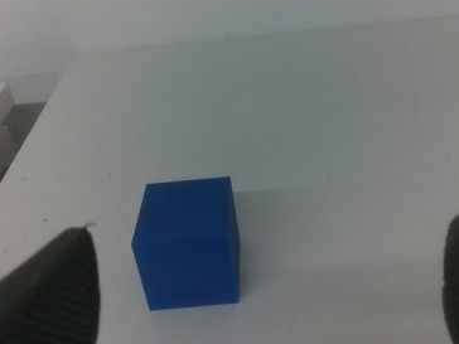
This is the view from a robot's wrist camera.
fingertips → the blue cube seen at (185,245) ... 17.5 centimeters
